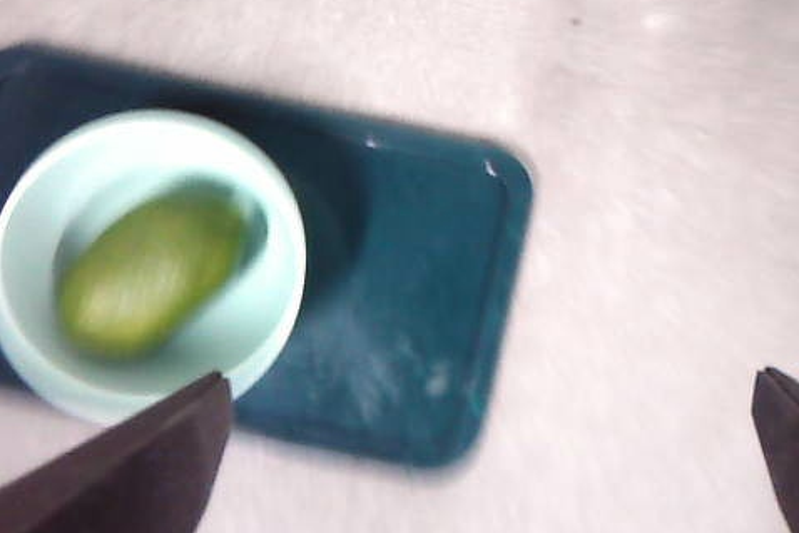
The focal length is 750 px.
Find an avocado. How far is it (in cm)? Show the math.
Location: (157, 264)
Endpoints: (110, 225), (192, 313)
Size in pixels = √((192 − 110)² + (313 − 225)²) = 120 px
Real size ≈ 4.8 cm
Distance = focal length × real size / size in pixels = 750 × 4.8 / 120 = 30.0 cm
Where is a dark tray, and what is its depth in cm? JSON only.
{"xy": [415, 216], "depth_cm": 36.1}
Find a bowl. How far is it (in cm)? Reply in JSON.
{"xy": [124, 157], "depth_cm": 30.8}
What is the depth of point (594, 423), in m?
0.366
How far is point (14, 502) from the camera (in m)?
0.083
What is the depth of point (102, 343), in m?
0.302
